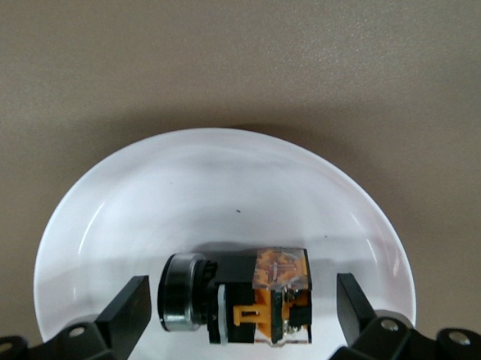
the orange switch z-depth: 0.13 m
